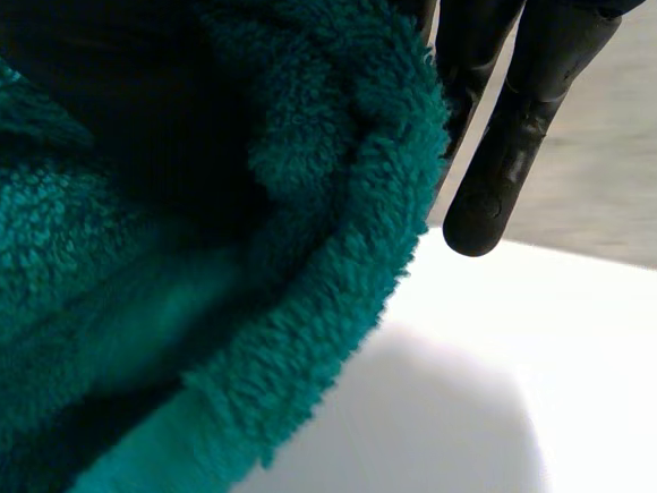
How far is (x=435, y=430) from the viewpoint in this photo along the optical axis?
0.166 metres

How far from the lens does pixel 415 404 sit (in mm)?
178

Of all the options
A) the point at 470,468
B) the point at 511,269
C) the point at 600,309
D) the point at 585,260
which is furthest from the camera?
the point at 585,260

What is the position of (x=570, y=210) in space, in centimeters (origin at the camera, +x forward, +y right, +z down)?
(45.3, 24.9, -3.7)

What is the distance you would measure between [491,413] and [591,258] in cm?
34.9

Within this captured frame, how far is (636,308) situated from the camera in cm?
32.4

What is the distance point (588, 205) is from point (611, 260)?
0.207ft

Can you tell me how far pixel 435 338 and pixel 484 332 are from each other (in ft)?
0.110

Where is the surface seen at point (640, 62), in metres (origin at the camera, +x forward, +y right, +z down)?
(0.402, 0.288, -0.170)

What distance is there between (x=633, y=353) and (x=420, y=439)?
0.165 m

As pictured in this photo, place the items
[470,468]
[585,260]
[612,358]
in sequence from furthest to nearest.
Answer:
1. [585,260]
2. [612,358]
3. [470,468]

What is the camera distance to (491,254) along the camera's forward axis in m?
0.408

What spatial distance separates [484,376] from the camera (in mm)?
203

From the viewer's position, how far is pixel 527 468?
0.156 metres

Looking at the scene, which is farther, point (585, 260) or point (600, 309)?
point (585, 260)

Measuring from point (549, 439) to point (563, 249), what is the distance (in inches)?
13.54

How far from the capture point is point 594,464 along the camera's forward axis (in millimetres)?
162

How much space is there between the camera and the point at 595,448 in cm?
16.9

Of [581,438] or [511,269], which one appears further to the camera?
[511,269]

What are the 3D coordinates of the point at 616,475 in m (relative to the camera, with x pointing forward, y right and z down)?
(0.159, 0.104, 0.082)

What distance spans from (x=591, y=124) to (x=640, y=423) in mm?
334

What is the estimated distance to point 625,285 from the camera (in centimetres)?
38.0

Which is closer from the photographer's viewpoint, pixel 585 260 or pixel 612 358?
pixel 612 358
